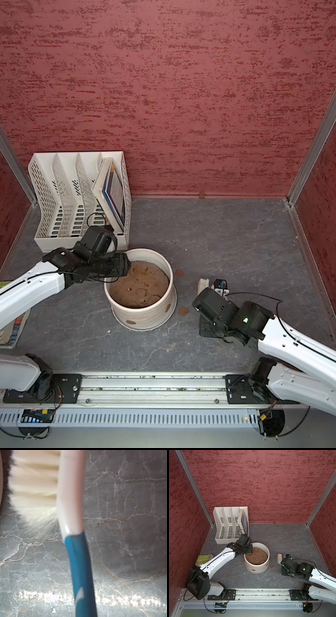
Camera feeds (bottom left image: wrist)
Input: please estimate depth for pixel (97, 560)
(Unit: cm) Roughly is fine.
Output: approximately 18 centimetres
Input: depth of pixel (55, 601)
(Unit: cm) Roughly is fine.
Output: approximately 19 centimetres
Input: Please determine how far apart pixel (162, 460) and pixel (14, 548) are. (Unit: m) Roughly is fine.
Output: approximately 0.16 metres
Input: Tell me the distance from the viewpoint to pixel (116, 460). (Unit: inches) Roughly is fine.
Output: approximately 7 inches
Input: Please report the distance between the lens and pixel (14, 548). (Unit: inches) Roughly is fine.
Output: approximately 8 inches
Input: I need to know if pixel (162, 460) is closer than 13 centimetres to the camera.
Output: no
